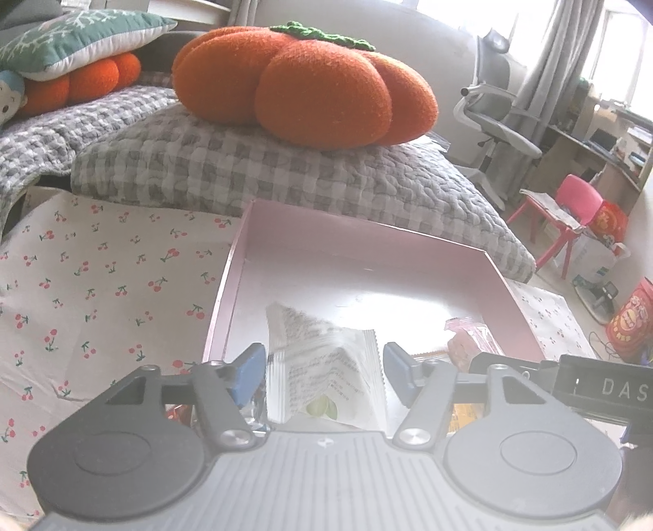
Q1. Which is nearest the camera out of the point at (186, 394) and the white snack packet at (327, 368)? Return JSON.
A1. {"result": "point at (186, 394)"}

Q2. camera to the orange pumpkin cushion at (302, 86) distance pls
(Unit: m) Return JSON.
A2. {"result_m": 0.244}

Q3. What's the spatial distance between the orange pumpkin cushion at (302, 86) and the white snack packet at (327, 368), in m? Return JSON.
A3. {"result_m": 0.244}

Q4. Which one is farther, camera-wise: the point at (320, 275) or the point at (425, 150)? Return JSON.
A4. {"result": "point at (425, 150)"}

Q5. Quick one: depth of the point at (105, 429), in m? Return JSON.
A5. {"result_m": 0.052}

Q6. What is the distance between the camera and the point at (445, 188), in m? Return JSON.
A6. {"result_m": 0.357}

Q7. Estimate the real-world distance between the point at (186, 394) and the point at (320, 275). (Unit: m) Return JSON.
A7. {"result_m": 0.195}

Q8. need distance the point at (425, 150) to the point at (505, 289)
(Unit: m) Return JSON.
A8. {"result_m": 0.320}

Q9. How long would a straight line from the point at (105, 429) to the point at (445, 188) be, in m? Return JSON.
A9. {"result_m": 0.400}

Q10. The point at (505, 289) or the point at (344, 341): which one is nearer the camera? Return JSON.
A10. {"result": "point at (344, 341)"}

